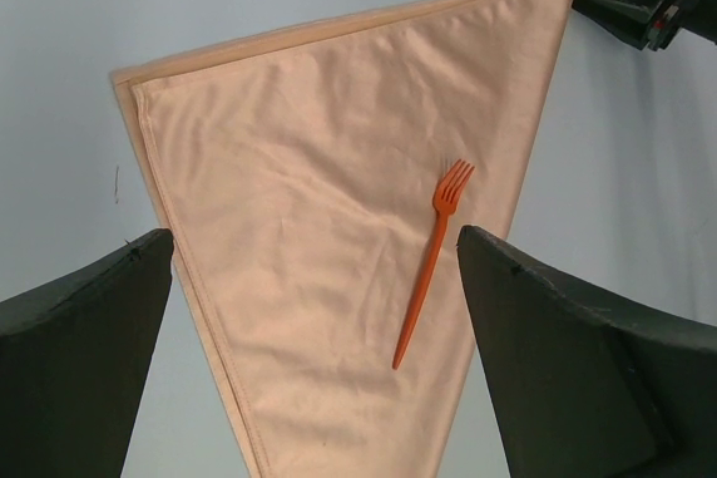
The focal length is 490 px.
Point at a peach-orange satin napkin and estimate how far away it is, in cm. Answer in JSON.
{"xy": [295, 148], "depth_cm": 37.7}
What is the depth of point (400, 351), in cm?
38.2
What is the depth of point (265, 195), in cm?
36.4
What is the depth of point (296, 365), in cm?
35.4
